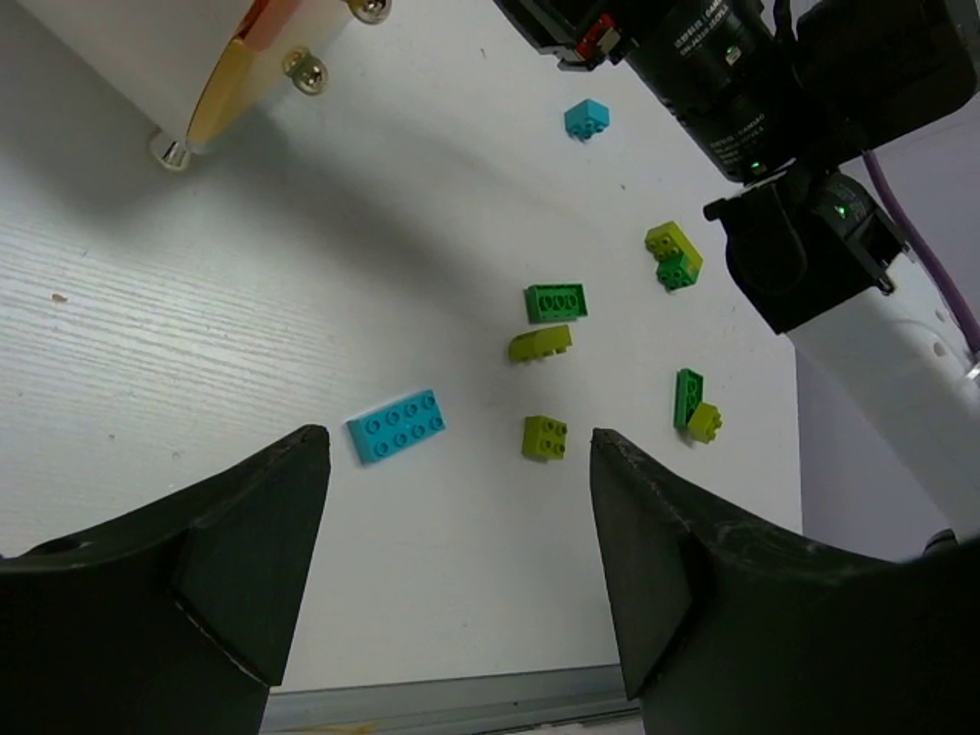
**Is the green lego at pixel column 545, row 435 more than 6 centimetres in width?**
Nope

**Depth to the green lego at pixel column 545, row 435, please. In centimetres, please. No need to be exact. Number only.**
51

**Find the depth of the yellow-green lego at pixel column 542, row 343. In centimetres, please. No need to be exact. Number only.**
50

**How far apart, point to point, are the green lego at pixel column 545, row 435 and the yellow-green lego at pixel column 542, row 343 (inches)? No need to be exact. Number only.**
3

